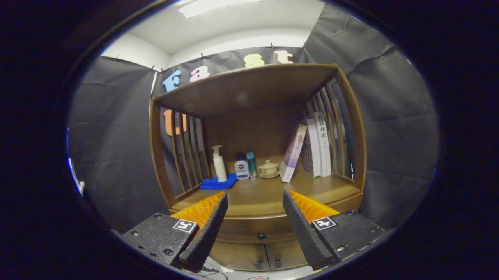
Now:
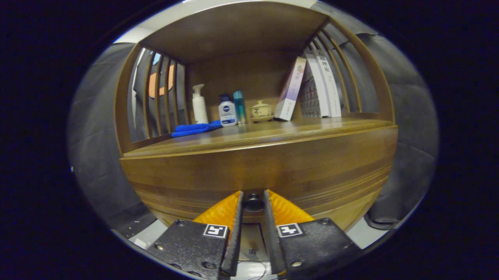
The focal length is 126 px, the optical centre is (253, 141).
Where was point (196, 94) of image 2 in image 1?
[216, 154]
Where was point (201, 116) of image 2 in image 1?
[221, 173]
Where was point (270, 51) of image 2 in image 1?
[277, 107]
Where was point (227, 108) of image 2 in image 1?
[241, 166]
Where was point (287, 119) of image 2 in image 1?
[288, 182]
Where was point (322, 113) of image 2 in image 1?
[314, 175]
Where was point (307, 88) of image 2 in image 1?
[306, 151]
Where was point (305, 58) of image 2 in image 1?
[306, 125]
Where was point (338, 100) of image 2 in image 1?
[329, 162]
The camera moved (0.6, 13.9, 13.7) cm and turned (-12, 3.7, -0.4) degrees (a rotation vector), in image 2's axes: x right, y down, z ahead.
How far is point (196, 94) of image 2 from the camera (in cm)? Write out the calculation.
Same point in image 1: (216, 154)
Lens distortion: too large to triangulate
Depth by eye ≈ 38.7 cm
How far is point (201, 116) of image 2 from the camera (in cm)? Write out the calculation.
Same point in image 1: (221, 173)
Lens distortion: too large to triangulate
Depth by eye ≈ 39.4 cm
